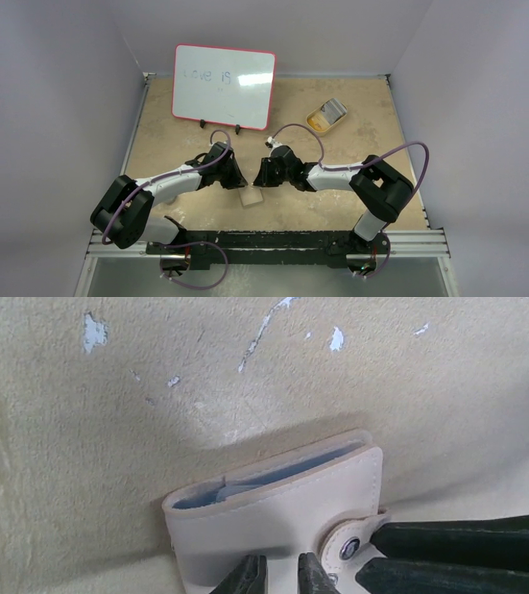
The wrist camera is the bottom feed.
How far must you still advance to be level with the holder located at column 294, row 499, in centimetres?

Roughly 1.3 cm.

